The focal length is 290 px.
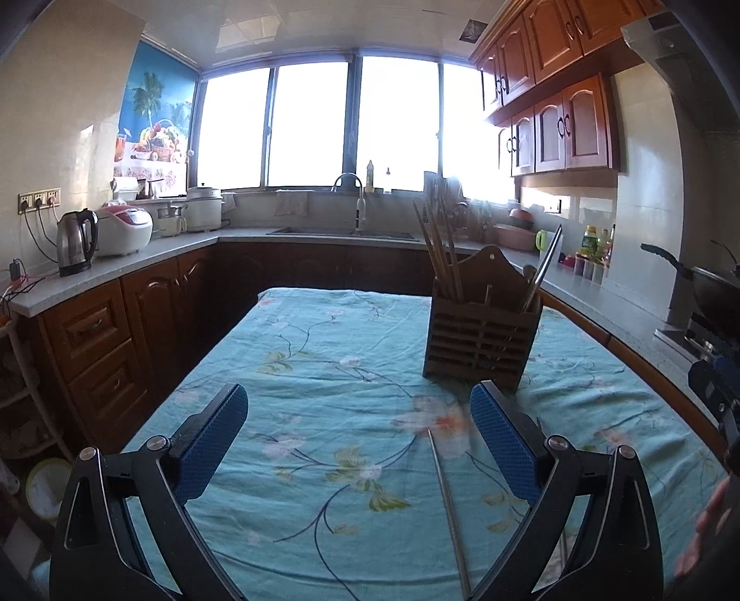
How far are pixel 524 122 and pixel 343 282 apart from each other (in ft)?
4.69

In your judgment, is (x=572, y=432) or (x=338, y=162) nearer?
(x=572, y=432)

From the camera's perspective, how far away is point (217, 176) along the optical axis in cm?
196.3

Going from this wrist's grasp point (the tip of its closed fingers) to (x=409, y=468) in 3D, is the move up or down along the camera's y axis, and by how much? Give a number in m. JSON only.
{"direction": "down", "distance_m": 0.117}

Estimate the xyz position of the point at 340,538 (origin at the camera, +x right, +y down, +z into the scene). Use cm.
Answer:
(-1.2, 17.4, 15.9)

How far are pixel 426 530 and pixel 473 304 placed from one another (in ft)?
0.84

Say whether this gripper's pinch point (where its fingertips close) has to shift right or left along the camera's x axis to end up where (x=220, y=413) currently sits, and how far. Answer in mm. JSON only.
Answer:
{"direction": "left", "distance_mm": 46}

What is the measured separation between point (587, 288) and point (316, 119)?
202.7cm

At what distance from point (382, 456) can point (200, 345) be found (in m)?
1.35

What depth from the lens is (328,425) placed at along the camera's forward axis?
28.2cm

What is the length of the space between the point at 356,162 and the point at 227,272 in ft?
3.92

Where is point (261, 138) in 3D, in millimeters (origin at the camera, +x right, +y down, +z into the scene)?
(-735, -1277, 1858)

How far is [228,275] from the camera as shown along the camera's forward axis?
145.1 cm

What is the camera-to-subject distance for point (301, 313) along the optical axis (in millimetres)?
572

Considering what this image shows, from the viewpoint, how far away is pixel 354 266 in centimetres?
140.1

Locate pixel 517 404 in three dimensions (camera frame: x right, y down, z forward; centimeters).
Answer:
(20.9, 13.1, 31.1)

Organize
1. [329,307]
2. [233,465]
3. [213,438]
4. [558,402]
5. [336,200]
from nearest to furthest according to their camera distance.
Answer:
[213,438] < [233,465] < [558,402] < [329,307] < [336,200]

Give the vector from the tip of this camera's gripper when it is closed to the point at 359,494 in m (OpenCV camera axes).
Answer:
(0.003, 0.125, 0.071)

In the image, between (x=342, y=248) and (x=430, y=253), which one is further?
(x=342, y=248)

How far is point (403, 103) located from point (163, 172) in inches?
72.68

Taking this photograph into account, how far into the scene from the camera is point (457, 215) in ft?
5.29

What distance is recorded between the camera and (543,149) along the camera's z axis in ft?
3.53

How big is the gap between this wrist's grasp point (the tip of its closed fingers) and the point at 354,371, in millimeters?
264

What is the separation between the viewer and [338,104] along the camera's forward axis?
1763mm

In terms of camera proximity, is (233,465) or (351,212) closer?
(233,465)

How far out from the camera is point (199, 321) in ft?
4.26

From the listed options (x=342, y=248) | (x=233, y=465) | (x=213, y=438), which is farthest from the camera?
(x=342, y=248)
